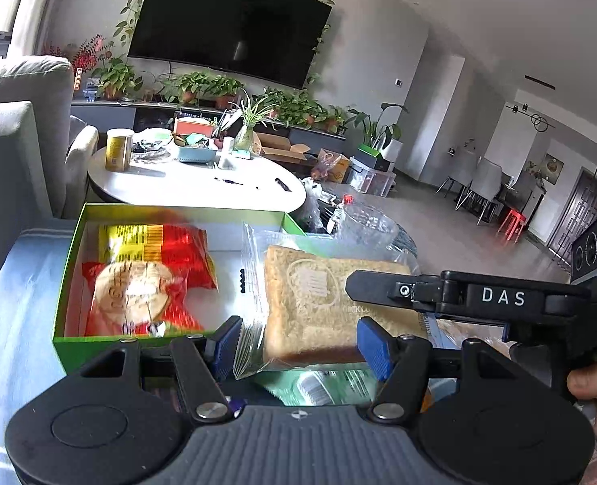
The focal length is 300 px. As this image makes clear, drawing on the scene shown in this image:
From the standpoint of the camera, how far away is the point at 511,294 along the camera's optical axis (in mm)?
106

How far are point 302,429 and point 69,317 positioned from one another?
0.738 feet

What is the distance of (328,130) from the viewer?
9.062ft

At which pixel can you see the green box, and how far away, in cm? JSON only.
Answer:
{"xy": [68, 288], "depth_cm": 19.5}

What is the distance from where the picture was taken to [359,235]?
0.39 metres

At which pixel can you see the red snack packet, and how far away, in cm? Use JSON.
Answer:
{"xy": [154, 276], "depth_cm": 24.2}

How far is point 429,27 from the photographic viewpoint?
2832 mm

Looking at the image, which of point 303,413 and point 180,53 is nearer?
point 303,413

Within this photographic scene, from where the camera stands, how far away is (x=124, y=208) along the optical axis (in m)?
0.31

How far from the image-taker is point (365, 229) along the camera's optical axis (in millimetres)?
379

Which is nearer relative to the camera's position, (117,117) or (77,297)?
(77,297)

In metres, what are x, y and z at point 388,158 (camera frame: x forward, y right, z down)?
(3.062, 0.968, -0.901)

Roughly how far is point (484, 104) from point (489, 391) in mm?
5541

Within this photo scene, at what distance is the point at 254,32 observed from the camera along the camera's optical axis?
6.735ft

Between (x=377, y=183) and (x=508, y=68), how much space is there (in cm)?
319.8

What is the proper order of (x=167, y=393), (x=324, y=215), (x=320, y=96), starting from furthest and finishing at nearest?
1. (x=320, y=96)
2. (x=324, y=215)
3. (x=167, y=393)

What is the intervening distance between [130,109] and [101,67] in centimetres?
44.0

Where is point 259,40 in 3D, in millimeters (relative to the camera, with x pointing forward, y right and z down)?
(2122, -330, -1703)

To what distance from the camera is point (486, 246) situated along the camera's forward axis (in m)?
3.03
